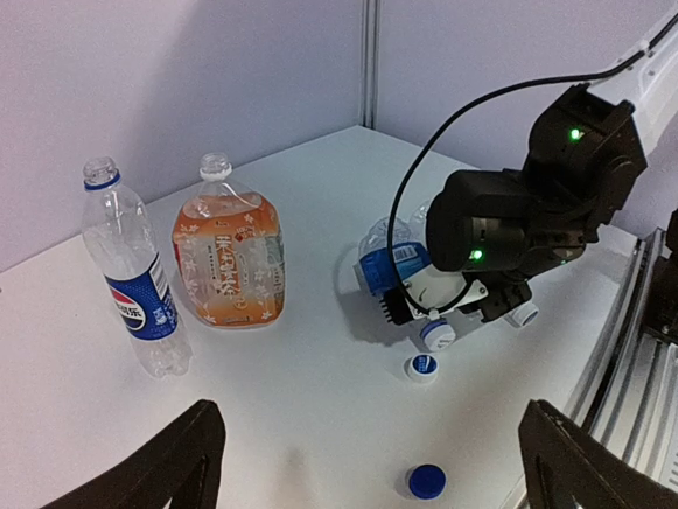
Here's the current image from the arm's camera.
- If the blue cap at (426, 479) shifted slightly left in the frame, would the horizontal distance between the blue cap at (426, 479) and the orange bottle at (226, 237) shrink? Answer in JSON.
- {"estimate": "yes"}
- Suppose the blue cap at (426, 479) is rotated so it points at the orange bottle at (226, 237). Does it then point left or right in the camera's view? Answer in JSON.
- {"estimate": "left"}
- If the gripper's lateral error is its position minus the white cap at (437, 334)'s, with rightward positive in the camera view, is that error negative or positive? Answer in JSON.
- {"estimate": "negative"}
